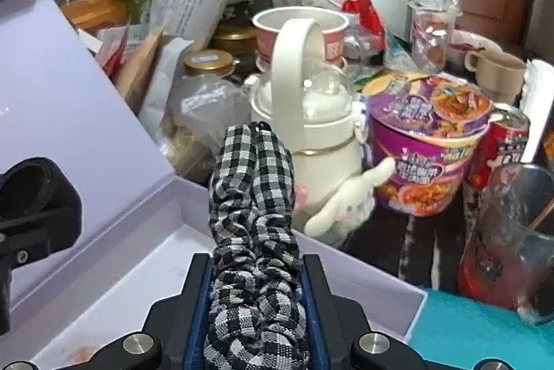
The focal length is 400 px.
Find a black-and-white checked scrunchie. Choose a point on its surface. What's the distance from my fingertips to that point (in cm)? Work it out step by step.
Where the fingertips would meet: at (259, 270), depth ≈ 12.9 cm
Black-and-white checked scrunchie: at (255, 334), depth ≈ 9.1 cm
Ahead = object depth − fingertip depth = 9.1 − 12.9 = -3.8 cm
Right of the fingertips ≈ -0.1 cm
Down from the fingertips ≈ 0.6 cm
Total distance = √(ahead² + right² + down²) = √((-3.8)² + (-0.1)² + 0.6²) = 3.8 cm
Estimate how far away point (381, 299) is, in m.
0.255
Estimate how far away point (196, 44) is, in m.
0.464
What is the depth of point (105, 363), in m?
0.071
